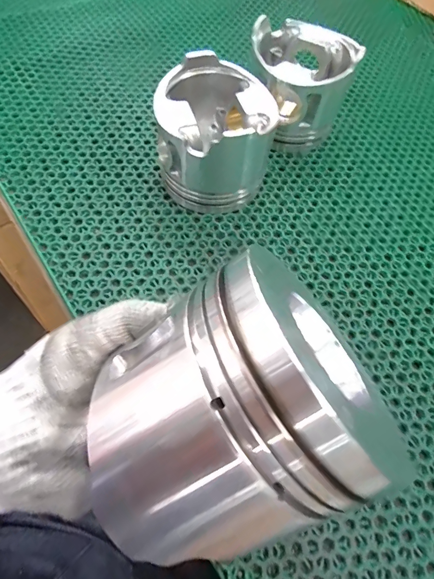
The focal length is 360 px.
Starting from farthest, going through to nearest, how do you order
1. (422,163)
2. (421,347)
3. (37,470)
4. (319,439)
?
(422,163) → (421,347) → (37,470) → (319,439)

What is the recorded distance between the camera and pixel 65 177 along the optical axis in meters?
0.38

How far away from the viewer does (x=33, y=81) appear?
0.45 meters

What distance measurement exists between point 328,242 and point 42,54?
0.45 meters

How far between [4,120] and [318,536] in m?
0.52

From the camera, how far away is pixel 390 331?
33.2cm

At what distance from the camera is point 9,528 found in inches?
13.30

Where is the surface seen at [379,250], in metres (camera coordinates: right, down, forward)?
(0.169, -0.040, 0.371)

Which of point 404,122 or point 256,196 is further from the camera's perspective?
point 404,122

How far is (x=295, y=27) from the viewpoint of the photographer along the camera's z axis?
1.281 ft

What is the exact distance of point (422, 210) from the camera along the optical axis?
39.9 centimetres

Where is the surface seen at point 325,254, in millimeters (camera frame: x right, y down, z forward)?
(111, -36, 364)

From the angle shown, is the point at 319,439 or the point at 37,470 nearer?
the point at 319,439

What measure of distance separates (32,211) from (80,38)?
0.30 meters

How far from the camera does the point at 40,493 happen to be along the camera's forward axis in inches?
5.95

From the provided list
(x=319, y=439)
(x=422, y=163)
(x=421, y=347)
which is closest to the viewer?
(x=319, y=439)

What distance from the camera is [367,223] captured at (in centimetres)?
38.7

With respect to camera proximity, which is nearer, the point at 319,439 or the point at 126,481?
the point at 319,439

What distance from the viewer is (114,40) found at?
1.702 ft

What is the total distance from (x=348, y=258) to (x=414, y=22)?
0.48 m

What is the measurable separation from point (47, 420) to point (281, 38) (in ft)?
1.46

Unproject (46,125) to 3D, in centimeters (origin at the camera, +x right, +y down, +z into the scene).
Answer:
(-20.1, -19.4, 41.9)

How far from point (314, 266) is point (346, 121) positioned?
0.740 ft
